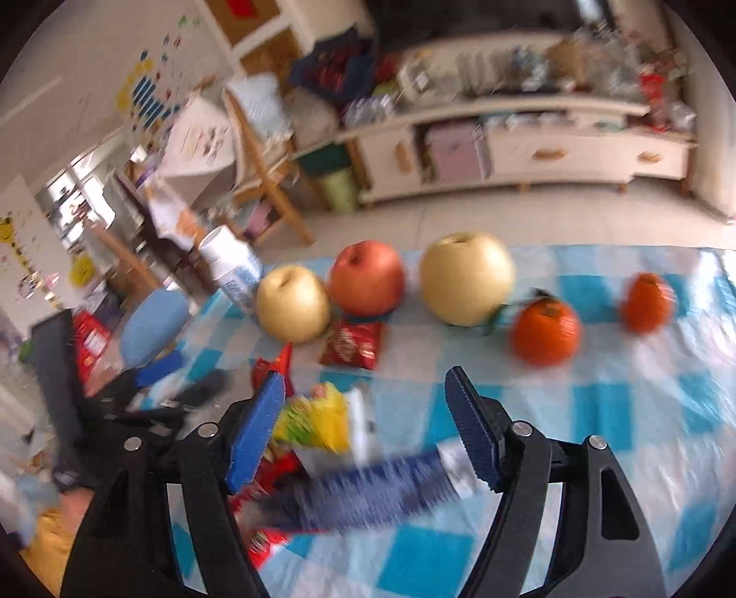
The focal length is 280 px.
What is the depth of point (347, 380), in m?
0.23
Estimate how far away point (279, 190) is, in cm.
131.1
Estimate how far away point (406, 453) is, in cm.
17.2
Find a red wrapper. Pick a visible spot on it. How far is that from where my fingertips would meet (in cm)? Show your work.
Where the fingertips would meet: at (366, 378), depth ≈ 12.9 cm
Red wrapper: at (353, 345), depth ≈ 23.2 cm
Forward = object depth - fingertip depth = 23.2 - 12.9 = 10.3 cm
Right of the fingertips ≈ -0.9 cm
Down from the fingertips ≈ 0.1 cm
Total distance = √(forward² + right² + down²) = √(10.3² + (-0.9)² + 0.1²) = 10.3 cm
